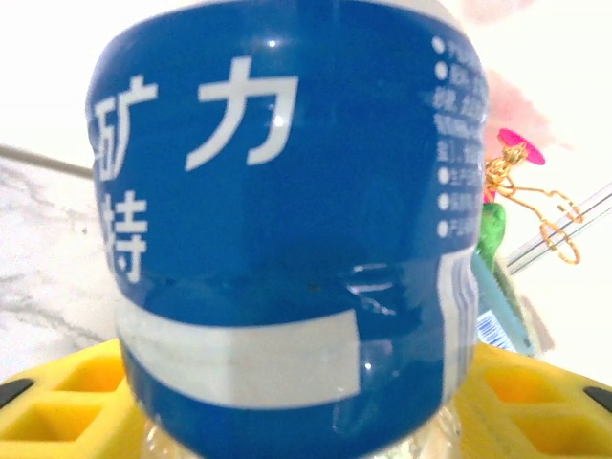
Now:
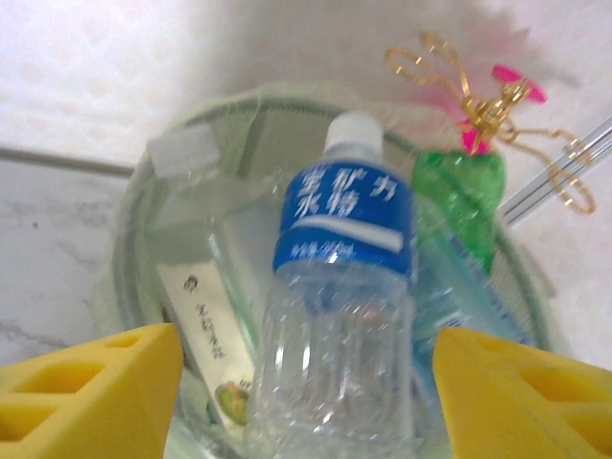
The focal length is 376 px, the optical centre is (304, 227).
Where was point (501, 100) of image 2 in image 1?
[502, 160]
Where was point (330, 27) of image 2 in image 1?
hidden
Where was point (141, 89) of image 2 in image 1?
hidden
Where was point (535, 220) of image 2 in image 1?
[538, 273]
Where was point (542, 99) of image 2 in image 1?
[541, 162]
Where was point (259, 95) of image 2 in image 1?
hidden
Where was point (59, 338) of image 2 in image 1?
[95, 332]
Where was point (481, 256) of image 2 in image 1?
hidden
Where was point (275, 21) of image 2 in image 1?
hidden
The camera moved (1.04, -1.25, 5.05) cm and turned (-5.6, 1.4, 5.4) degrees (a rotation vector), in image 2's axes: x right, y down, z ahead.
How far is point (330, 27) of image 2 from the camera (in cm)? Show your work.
In image 1: hidden, so can't triangulate
Depth ≈ 41.0 cm
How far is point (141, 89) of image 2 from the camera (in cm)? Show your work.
In image 1: hidden, so can't triangulate
Depth ≈ 43.8 cm
